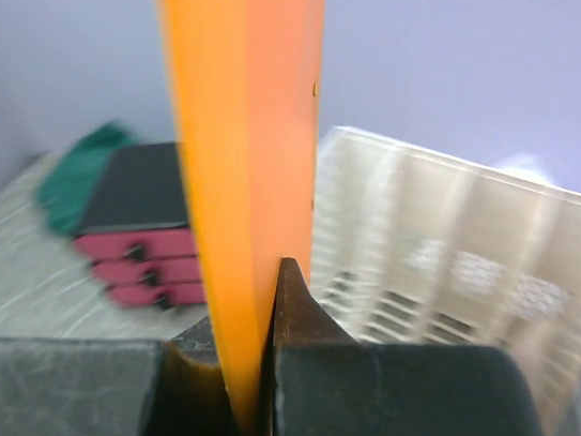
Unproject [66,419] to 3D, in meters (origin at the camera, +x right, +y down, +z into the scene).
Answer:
(-0.016, 0.015, 0.031)

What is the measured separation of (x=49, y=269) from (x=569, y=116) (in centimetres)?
88.7

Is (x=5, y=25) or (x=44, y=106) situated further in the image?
(x=44, y=106)

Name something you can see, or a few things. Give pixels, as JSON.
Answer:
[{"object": "folder", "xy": [243, 121]}]

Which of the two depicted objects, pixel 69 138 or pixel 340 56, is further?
pixel 69 138

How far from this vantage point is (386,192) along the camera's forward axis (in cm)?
52.9

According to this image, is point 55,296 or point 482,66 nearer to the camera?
point 482,66

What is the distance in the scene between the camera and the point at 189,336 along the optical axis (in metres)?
0.08

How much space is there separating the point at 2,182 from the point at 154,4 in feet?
1.91

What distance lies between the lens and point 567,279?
18.59 inches

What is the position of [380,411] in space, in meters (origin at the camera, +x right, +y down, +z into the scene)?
(0.007, 0.014, 0.031)

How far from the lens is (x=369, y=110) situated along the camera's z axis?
0.70 m

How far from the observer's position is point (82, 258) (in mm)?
764

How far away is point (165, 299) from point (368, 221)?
1.068ft

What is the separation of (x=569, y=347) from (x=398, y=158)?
0.30 metres

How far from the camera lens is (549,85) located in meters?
0.58

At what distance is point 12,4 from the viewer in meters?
0.77

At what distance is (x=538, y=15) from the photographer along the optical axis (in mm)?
526
